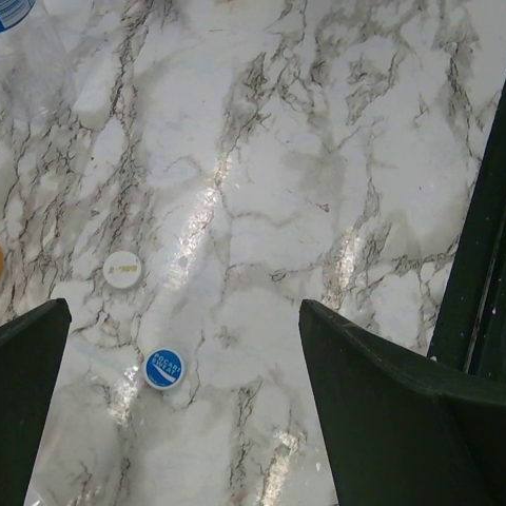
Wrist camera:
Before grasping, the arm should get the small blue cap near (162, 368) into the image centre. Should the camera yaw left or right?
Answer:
left
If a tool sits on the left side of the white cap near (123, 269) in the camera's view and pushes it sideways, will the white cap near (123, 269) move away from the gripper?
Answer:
no
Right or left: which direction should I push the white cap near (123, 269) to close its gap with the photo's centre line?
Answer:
right
